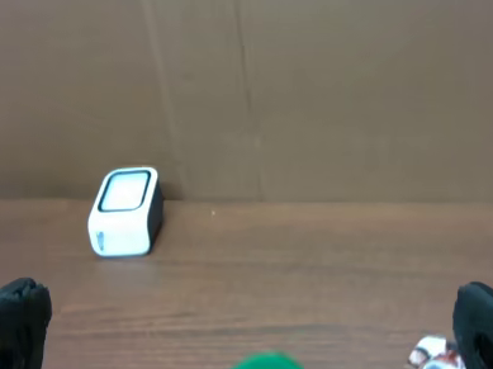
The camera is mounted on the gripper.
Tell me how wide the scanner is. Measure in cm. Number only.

10.5

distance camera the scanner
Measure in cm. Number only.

60.3

